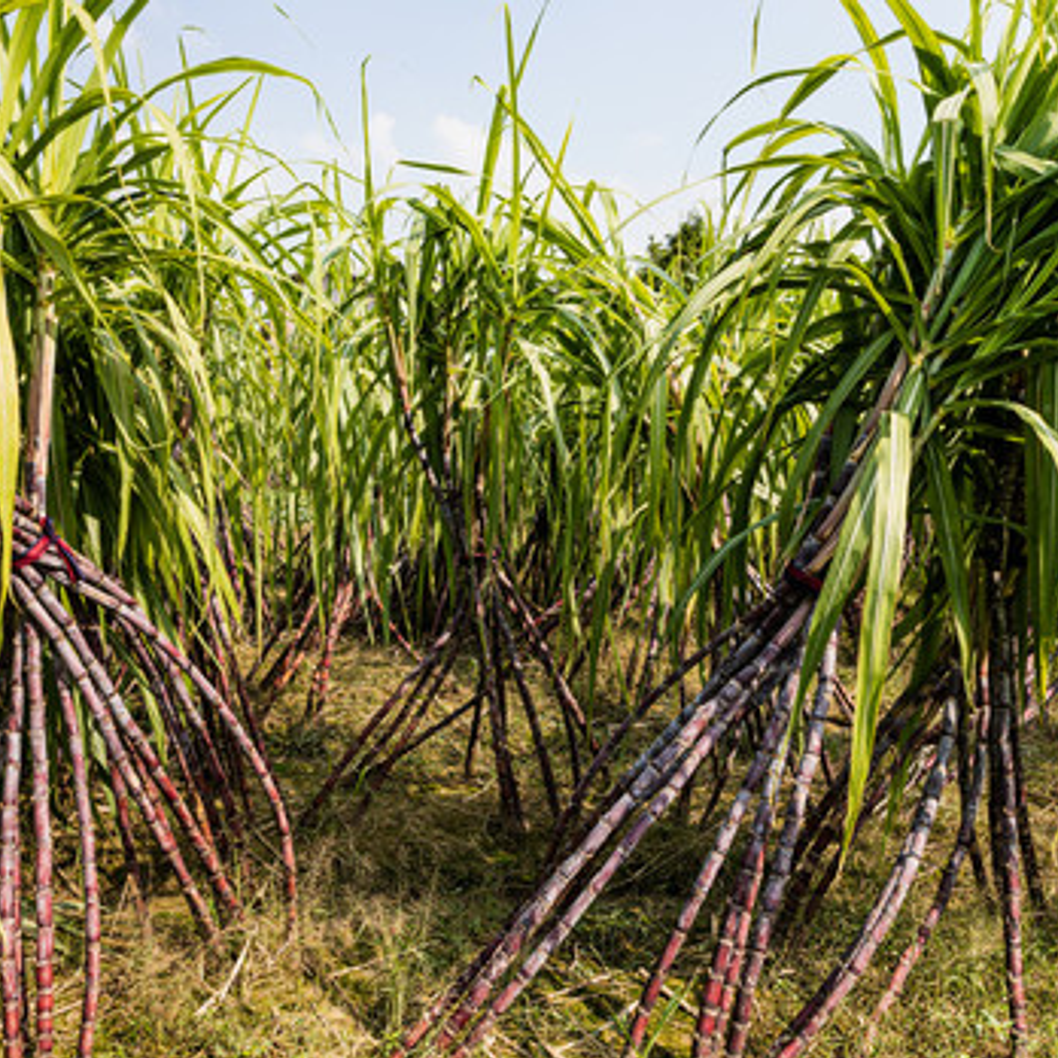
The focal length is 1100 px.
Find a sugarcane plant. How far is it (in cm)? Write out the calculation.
Position in the image: (512, 454)
Edges: (512, 28), (512, 831)
Span in pixels = 831 - 28 = 803 px
Real span ≈ 274.2 cm
Distance from the camera = focal length * real span / span in pixels = 1100 * 274.2 / 803 = 375.6 cm
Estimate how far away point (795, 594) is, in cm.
271.3
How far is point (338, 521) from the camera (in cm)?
405.5
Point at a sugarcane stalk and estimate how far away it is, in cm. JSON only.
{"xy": [1004, 834], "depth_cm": 281.5}
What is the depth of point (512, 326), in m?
3.544
